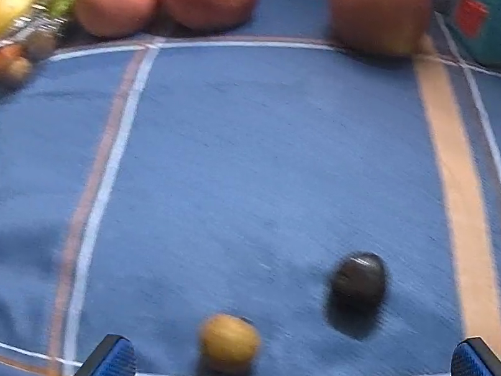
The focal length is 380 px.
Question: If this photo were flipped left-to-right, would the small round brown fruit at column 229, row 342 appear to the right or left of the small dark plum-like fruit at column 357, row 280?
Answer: right

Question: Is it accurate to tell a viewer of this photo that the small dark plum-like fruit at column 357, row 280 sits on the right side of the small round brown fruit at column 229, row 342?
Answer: yes

